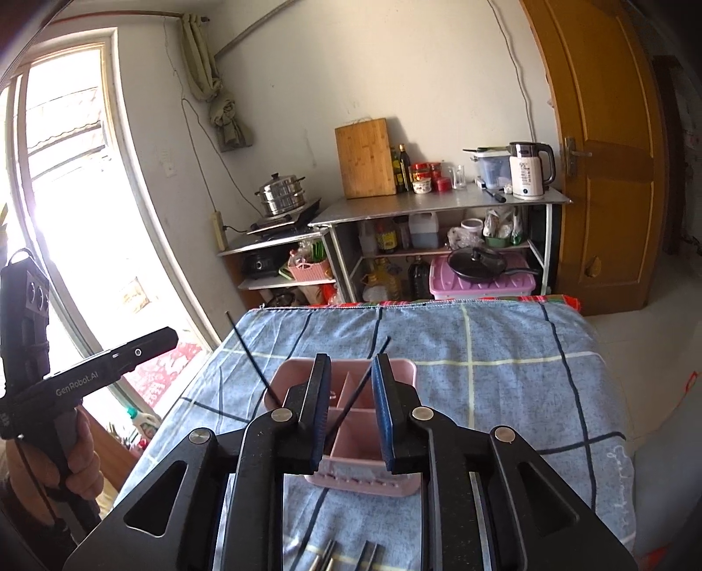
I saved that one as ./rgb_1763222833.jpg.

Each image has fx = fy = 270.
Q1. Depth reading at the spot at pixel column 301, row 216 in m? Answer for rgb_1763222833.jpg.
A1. 1.32

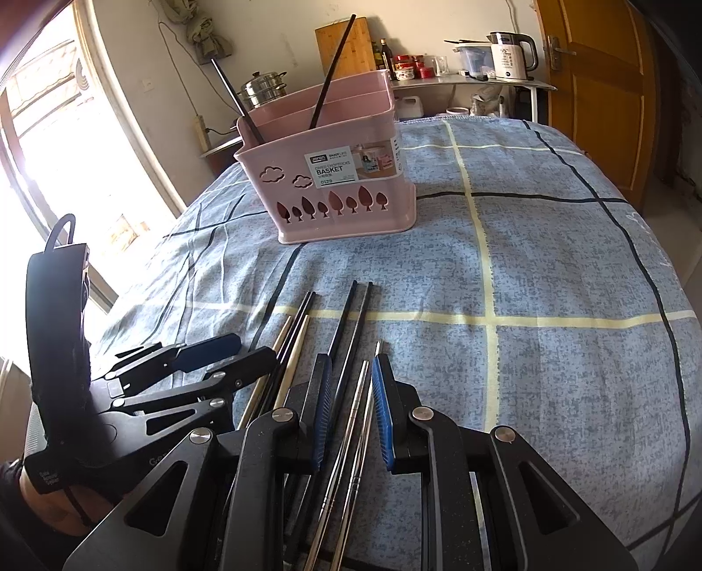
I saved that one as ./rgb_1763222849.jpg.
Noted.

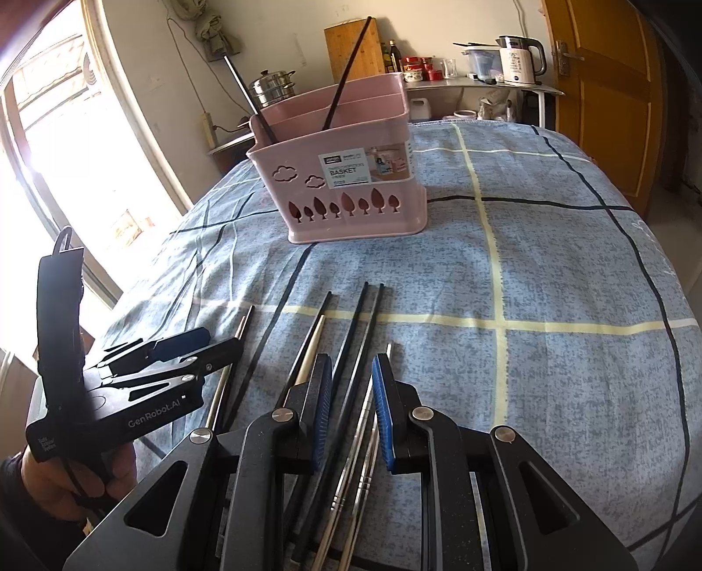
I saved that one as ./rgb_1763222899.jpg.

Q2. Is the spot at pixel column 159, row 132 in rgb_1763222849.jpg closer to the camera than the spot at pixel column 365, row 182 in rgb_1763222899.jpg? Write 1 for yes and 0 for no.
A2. 0

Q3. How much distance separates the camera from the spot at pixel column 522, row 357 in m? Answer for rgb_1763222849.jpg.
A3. 0.13

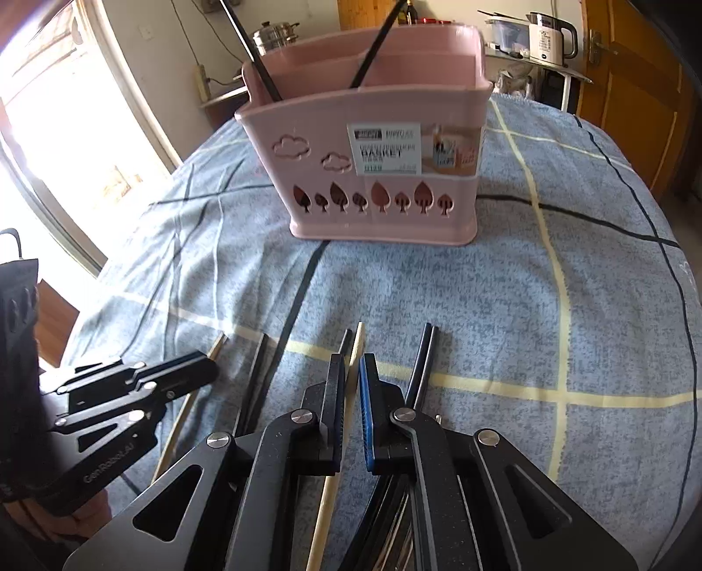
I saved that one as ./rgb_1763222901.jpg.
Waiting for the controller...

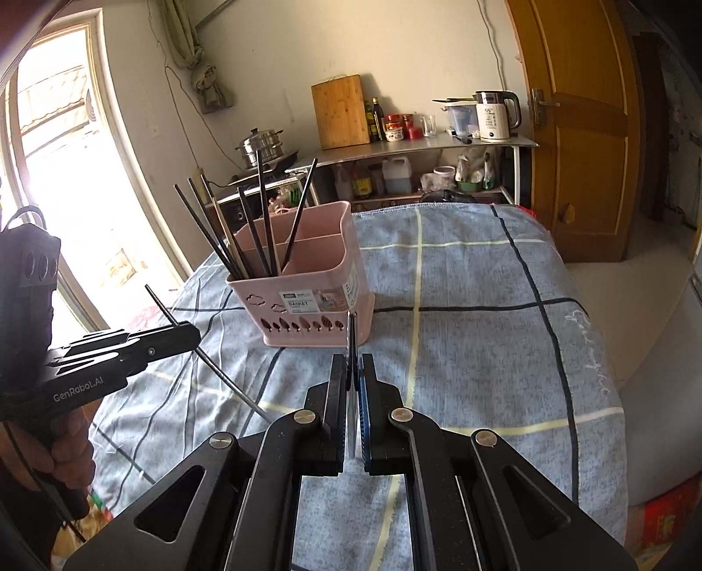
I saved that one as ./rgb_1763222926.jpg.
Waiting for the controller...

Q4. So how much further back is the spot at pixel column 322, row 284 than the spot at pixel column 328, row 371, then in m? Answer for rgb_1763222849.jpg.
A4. 0.11

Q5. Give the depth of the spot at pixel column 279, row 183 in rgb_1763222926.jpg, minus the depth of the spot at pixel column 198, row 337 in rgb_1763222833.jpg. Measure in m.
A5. -0.28

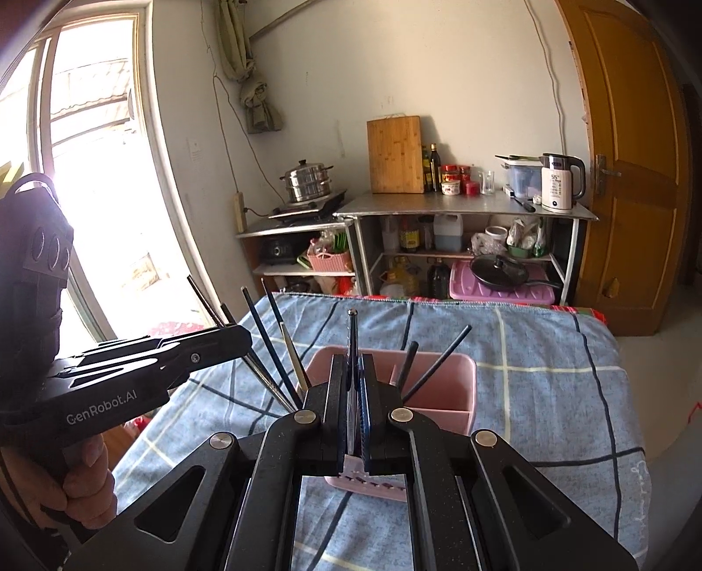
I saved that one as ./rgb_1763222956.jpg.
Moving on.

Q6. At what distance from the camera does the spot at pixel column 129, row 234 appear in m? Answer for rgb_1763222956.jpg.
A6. 2.50

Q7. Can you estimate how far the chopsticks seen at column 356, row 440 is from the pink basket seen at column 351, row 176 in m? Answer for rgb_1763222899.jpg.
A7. 0.20

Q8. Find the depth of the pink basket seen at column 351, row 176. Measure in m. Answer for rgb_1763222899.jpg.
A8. 0.21

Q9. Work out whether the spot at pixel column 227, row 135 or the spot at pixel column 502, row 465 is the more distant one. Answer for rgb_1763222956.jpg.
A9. spot at pixel column 227, row 135

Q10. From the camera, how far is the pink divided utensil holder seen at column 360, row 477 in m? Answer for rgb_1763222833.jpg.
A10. 0.23

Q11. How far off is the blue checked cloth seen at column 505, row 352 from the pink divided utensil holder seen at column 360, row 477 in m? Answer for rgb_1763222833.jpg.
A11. 0.29

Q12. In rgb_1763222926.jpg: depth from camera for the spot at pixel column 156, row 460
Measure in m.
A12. 0.23

